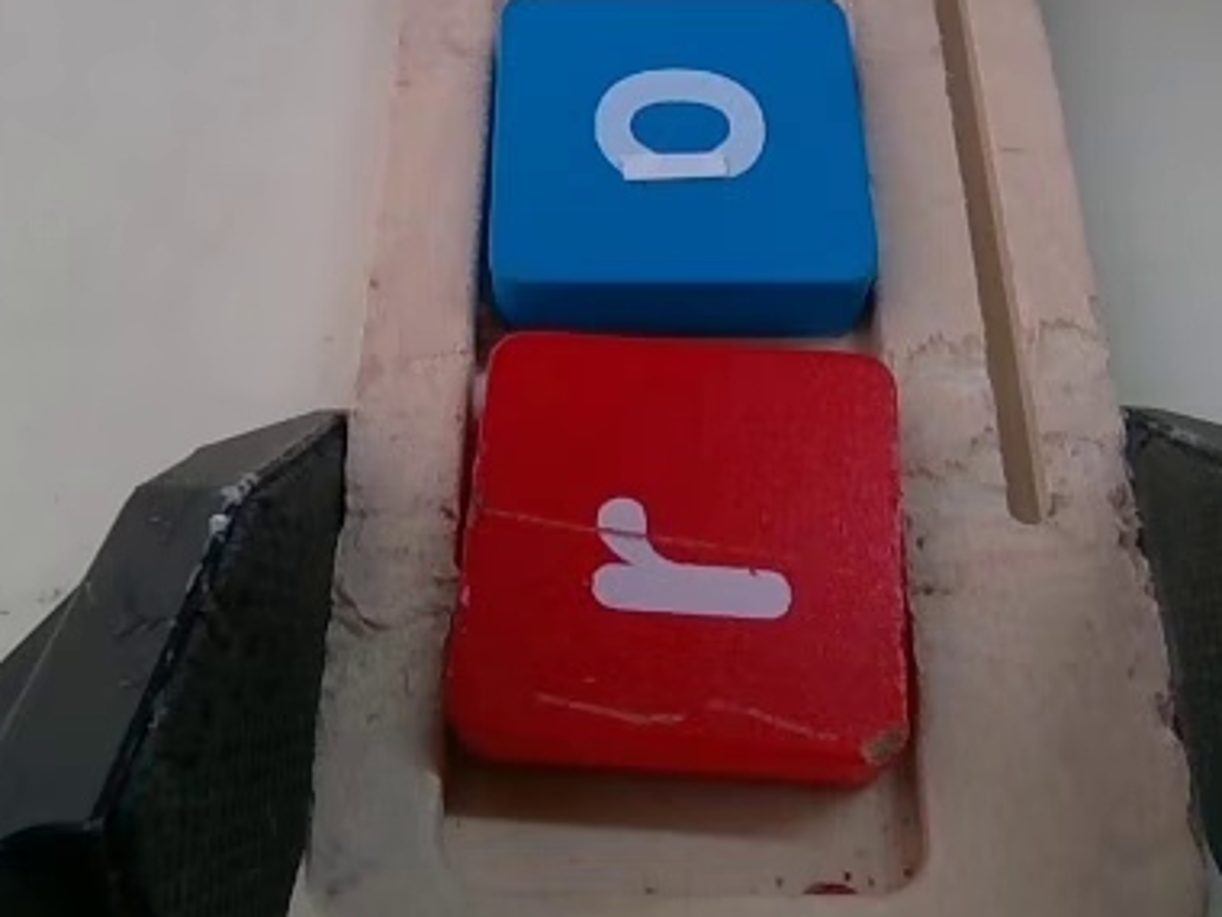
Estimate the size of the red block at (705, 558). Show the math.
Real size ~ 3.0 cm
Opposite edges: (466, 541), (902, 572)
Size in pixels = sqrt((902 - 466)**2 + (572 - 541)**2) = 437 px
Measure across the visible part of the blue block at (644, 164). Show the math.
Real size ~ 3.1 cm
Opposite edges: (493, 164), (866, 164)
Size in pixels = 866 - 493 = 373 px
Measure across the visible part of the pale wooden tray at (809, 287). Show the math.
Real size ~ 5.9 cm
Opposite edges: (374, 287), (1091, 287)
Size in pixels = 1091 - 374 = 717 px
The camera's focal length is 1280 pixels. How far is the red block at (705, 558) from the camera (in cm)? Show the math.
Depth = focal length * real size / size in pixels = 1280 * 3.0 / 437 = 8.8 cm
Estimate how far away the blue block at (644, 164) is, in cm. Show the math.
Depth = focal length * real size / size in pixels = 1280 * 3.1 / 373 = 10.6 cm
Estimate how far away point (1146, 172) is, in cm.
11.6
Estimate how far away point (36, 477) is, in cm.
10.1
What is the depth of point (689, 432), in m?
0.093
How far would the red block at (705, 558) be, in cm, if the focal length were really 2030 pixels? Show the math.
Depth = focal length * real size / size in pixels = 2030 * 3.0 / 437 = 13.9 cm
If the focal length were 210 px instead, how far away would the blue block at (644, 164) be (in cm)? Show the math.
Depth = focal length * real size / size in pixels = 210 * 3.1 / 373 = 1.7 cm
